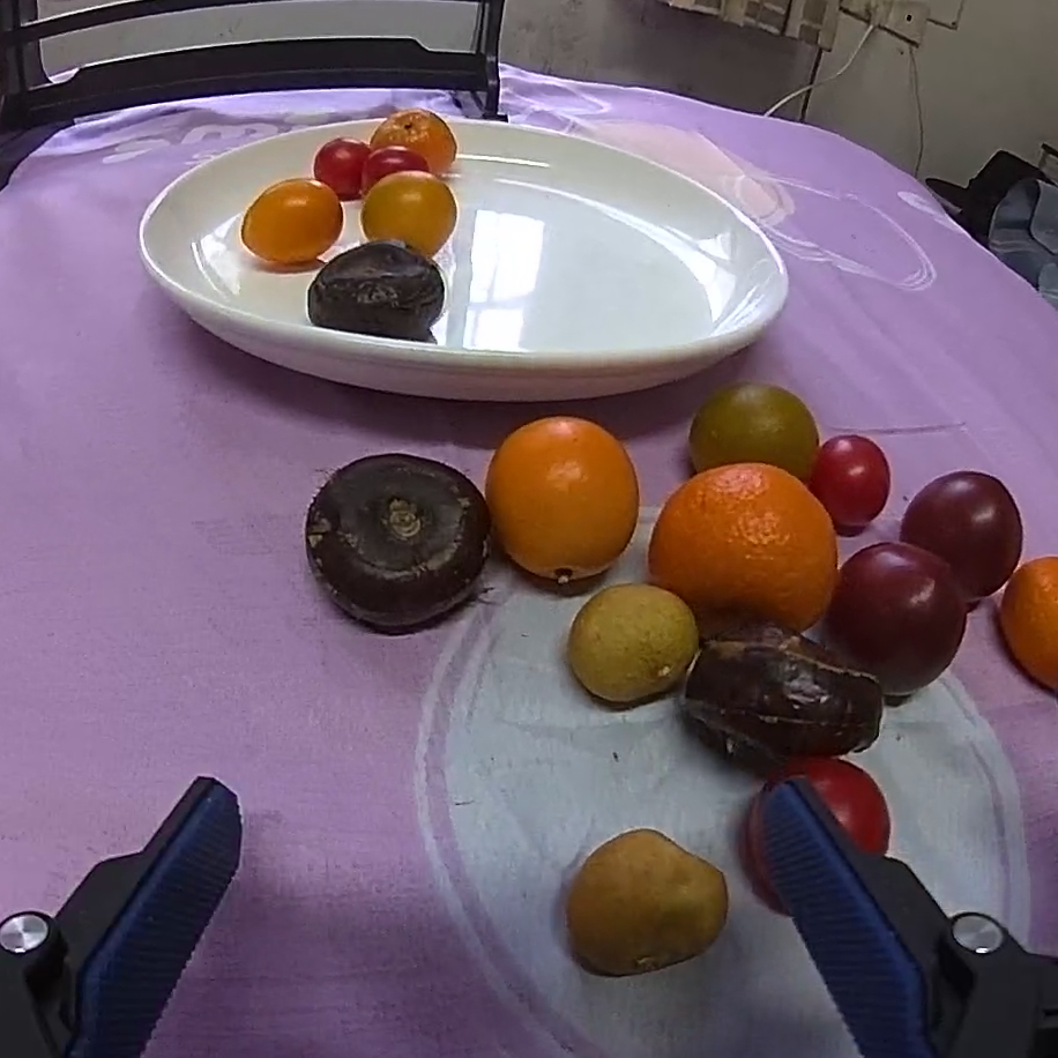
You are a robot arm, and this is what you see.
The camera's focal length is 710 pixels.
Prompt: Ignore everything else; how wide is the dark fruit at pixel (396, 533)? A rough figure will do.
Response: It measures about 41 mm.

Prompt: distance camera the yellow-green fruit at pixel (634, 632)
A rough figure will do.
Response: Estimated at 145 mm.

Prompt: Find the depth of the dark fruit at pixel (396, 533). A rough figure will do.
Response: Maybe 158 mm.

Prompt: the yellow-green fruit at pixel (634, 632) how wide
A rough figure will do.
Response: My estimate is 27 mm.

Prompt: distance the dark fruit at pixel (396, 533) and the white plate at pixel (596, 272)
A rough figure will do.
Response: Roughly 179 mm in a straight line.

